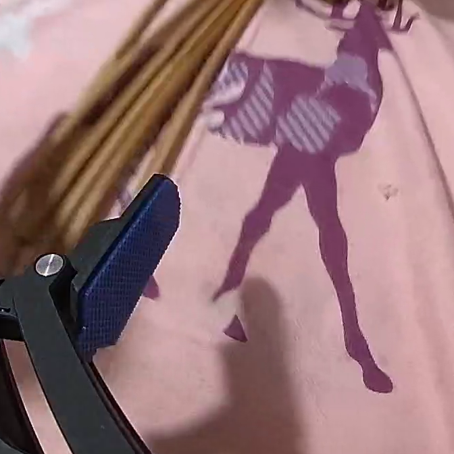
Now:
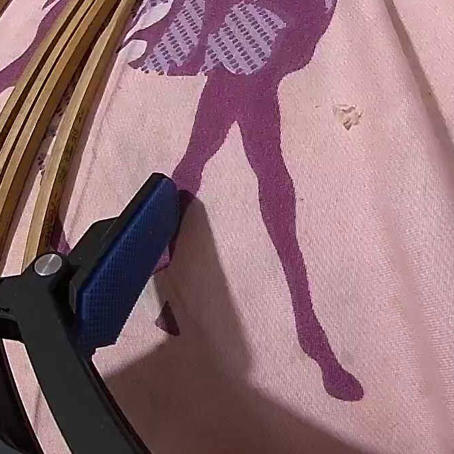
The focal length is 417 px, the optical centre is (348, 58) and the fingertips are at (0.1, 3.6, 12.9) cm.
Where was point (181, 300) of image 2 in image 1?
[250, 314]
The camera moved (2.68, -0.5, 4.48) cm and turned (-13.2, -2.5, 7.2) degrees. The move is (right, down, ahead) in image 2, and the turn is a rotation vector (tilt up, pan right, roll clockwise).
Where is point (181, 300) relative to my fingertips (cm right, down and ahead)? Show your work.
Match in image 1: (250, 314)
Lens distortion: too large to triangulate
Estimated depth ≈ 9.1 cm
Right of the camera ≈ -4.4 cm
Down from the camera ≈ 6.4 cm
From the fingertips = (right, down, depth) - fingertips = (-4.4, 6.4, 9.1) - (0.1, 3.6, 12.9) = (-4.5, 2.8, -3.8) cm
Between the fingers? maybe
